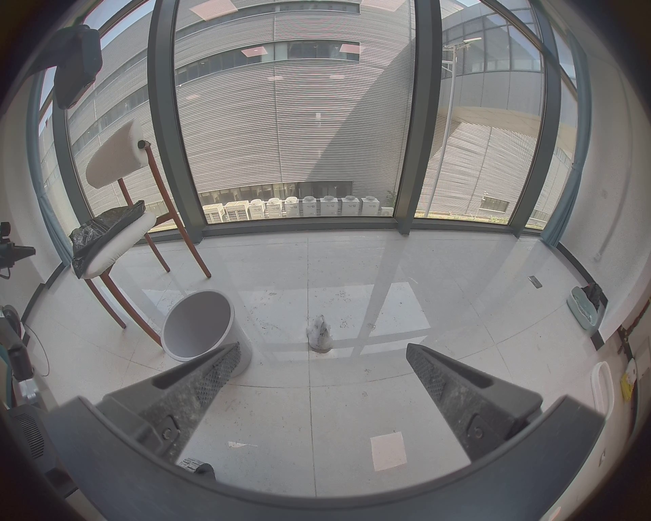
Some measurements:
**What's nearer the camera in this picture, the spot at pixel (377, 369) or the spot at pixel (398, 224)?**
The spot at pixel (377, 369).

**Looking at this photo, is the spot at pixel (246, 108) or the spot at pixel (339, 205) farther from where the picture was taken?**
The spot at pixel (339, 205).

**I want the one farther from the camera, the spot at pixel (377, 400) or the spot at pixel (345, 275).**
The spot at pixel (345, 275).

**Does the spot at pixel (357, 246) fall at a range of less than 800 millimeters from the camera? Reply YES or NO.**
NO.

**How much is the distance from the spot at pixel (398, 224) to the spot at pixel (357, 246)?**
395 millimeters.

